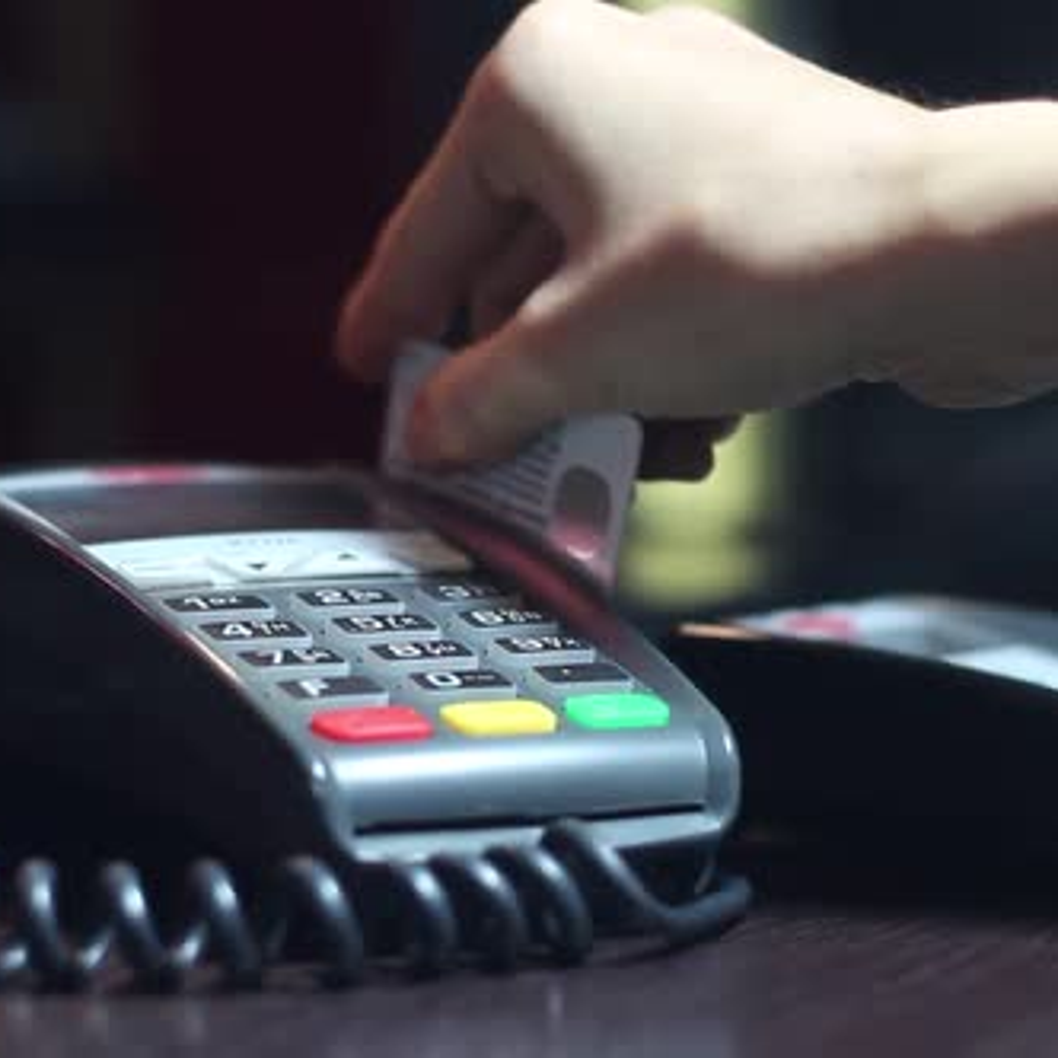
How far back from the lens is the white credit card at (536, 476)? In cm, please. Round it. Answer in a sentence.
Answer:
Looking through the camera, the white credit card at (536, 476) is about 84 cm away.
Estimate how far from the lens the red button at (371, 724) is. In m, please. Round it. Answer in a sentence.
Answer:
The range from the camera to the red button at (371, 724) is 0.70 m.
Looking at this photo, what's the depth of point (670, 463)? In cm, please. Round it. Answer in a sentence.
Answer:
From the viewpoint of this photo, point (670, 463) is 84 cm away.
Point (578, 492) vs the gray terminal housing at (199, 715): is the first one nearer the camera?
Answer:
No.
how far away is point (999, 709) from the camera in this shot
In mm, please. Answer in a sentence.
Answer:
Looking through the camera, point (999, 709) is about 780 mm away.
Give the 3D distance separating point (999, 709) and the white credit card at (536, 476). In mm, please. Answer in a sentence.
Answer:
In the real scene, point (999, 709) and the white credit card at (536, 476) are separated by 124 mm, point to point.
